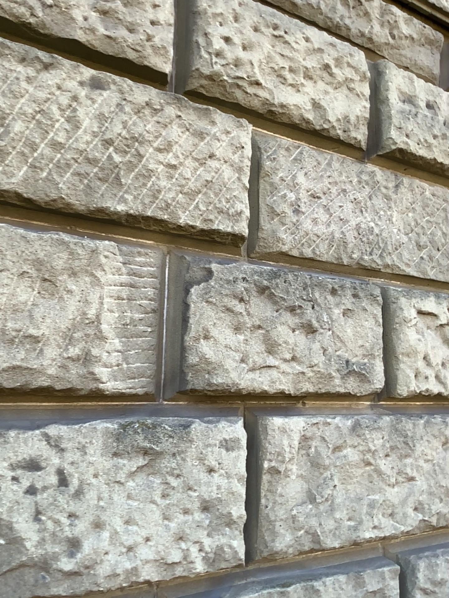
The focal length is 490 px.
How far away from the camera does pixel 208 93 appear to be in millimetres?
1697

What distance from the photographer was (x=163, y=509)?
135cm

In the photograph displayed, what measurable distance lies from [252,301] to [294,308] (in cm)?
18

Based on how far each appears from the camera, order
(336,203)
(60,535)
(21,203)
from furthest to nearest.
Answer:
(336,203) > (21,203) > (60,535)

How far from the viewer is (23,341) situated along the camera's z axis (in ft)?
4.07

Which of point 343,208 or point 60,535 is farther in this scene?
point 343,208

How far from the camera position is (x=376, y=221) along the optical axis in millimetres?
2035

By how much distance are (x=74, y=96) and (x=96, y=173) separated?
0.23 metres

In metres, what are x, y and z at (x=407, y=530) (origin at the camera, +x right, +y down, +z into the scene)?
(0.67, 0.87, 1.81)

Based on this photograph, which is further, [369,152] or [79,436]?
[369,152]

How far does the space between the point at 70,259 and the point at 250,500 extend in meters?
0.92

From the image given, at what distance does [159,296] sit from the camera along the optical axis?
157cm

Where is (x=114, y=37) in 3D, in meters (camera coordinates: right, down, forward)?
(-0.33, -0.78, 1.50)

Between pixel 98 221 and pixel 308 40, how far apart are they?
1142mm

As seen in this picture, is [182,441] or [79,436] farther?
[182,441]

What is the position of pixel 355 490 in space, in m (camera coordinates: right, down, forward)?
(0.45, 0.68, 1.70)

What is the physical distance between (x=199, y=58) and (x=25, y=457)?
1344 mm

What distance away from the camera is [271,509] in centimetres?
157

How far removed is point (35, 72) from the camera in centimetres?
136

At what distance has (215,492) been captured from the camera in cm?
141

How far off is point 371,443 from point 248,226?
888 millimetres

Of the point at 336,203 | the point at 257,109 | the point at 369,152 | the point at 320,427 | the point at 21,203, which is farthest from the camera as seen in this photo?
the point at 369,152

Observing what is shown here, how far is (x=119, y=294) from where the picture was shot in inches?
55.9
